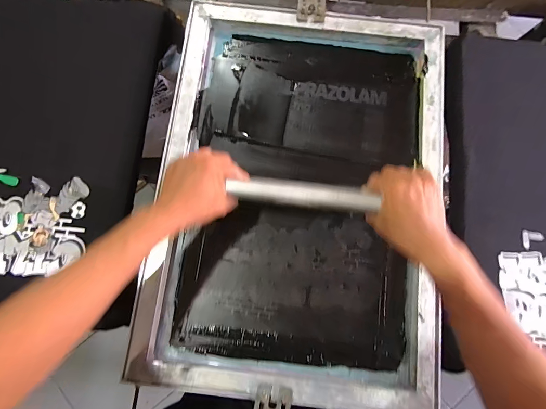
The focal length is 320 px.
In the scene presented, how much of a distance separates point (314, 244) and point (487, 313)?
10.44 inches

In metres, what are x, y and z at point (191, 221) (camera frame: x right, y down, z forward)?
(-0.106, 0.023, 0.410)

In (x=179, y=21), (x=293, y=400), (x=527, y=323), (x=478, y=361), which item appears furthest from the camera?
(x=179, y=21)

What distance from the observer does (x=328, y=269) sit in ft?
1.74

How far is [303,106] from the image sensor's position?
605 mm

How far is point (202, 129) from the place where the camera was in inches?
23.24

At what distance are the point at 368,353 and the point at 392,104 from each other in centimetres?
44.7

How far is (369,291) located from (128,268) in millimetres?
372

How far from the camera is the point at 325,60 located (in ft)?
2.08

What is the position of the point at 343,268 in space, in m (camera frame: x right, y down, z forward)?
(0.119, 0.109, 0.529)

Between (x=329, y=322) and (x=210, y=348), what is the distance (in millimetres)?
198

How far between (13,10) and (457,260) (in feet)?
3.18

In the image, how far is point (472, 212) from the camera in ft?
1.79

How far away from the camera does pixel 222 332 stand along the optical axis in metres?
0.51

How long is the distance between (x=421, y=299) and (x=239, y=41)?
57.4 centimetres

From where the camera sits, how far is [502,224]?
548 mm

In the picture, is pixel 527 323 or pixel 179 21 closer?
pixel 527 323

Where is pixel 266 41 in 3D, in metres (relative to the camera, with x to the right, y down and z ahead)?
(-0.013, -0.321, 0.643)

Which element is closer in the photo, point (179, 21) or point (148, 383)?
point (148, 383)

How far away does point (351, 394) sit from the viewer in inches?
18.27

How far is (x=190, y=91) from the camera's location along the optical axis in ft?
1.92

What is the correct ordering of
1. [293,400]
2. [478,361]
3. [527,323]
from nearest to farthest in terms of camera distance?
[478,361] → [293,400] → [527,323]

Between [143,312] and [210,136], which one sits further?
[210,136]
